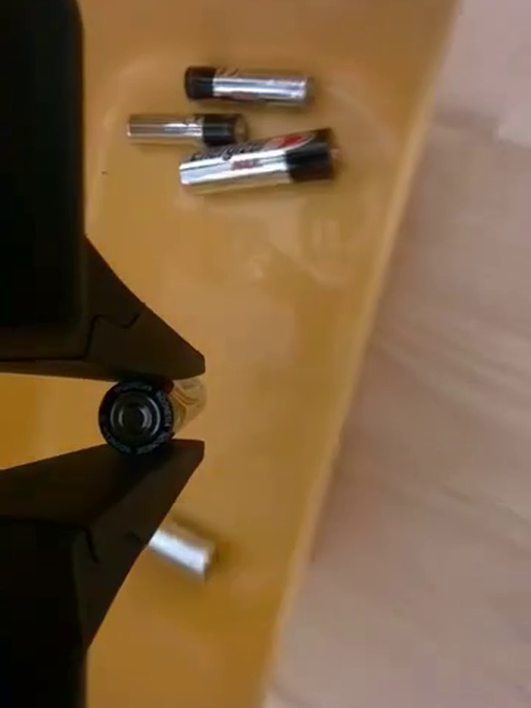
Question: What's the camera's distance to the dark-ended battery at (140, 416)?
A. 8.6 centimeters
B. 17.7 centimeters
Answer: A

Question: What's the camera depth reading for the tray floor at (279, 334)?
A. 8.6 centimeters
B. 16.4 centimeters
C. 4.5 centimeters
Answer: B

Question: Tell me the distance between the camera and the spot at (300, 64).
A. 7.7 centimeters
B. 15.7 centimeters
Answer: B

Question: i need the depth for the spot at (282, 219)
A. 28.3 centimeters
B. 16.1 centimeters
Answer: B

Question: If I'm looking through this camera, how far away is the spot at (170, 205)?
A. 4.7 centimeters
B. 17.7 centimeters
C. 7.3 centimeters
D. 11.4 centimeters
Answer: B

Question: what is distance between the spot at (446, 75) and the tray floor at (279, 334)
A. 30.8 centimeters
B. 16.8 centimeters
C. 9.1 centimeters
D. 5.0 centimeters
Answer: C

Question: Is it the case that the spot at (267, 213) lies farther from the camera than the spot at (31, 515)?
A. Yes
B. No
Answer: A

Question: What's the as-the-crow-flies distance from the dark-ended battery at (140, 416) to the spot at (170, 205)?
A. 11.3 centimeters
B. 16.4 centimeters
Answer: A

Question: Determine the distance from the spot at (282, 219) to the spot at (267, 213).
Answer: 0.6 centimeters.

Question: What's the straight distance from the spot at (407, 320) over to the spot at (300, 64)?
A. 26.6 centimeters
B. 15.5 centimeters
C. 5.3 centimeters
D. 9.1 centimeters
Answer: D

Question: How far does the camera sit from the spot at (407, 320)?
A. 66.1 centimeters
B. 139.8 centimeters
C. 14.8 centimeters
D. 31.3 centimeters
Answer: C

